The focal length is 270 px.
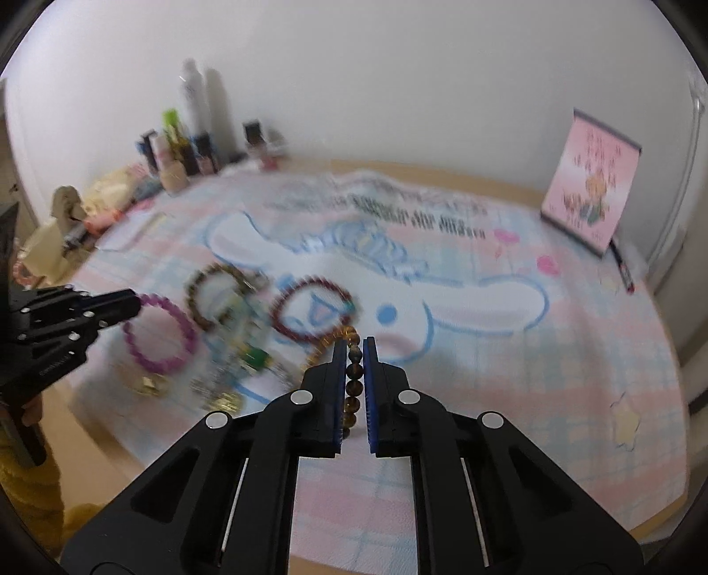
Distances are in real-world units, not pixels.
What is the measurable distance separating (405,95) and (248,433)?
0.44m

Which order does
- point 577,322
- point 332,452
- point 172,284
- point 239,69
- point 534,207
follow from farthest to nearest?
point 239,69, point 534,207, point 172,284, point 577,322, point 332,452

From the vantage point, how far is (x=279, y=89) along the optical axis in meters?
0.37

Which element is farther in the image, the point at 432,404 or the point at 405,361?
the point at 405,361

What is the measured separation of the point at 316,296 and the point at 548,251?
0.25m

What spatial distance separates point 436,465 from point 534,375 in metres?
0.15

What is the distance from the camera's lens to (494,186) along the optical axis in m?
0.36

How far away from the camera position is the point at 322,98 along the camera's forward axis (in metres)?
0.38

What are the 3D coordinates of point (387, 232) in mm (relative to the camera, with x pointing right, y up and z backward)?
(36, 49, -272)

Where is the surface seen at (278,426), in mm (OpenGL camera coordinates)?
(-20, -40, -65)

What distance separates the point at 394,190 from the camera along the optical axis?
0.33 meters

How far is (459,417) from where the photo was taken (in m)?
0.07

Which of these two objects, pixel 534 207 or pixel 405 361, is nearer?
pixel 405 361

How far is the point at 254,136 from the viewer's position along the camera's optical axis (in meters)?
0.40

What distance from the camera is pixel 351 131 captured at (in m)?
0.40

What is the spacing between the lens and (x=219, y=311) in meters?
0.20

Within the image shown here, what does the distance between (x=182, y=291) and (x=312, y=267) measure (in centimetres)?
12.9
